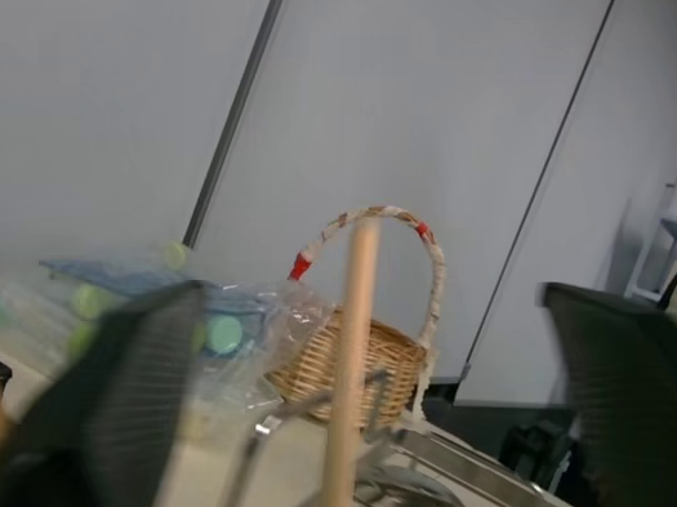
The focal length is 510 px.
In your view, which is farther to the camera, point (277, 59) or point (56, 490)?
point (277, 59)

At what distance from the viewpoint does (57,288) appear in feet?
1.511

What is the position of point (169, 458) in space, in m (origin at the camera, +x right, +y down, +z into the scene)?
(-0.027, 0.033, 0.080)

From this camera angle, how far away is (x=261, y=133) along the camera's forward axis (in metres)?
0.954

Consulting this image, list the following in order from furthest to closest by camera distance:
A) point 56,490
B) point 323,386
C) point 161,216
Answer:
point 161,216 > point 323,386 > point 56,490

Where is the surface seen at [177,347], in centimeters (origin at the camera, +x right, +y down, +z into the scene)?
(-2.7, 1.6, 8.5)

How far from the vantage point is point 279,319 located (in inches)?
19.67

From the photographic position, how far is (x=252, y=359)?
0.455 metres

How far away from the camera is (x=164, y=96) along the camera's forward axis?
0.792m

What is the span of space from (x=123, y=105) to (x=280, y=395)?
19.61 inches

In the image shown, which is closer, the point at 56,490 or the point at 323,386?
the point at 56,490

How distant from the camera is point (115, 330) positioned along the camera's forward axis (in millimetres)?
72

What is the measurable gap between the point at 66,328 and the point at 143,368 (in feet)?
1.376

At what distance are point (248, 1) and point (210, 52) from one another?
11.0 centimetres

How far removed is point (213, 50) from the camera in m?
0.828

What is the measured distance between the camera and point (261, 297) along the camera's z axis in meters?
0.503

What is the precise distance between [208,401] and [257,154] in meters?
0.638

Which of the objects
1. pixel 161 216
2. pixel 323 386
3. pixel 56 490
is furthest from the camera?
pixel 161 216

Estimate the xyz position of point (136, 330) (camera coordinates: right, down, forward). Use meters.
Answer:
(-0.029, 0.011, 0.072)

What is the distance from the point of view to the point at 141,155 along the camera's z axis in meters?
0.793

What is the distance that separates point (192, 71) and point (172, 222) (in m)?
0.250

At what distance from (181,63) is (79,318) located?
504 millimetres
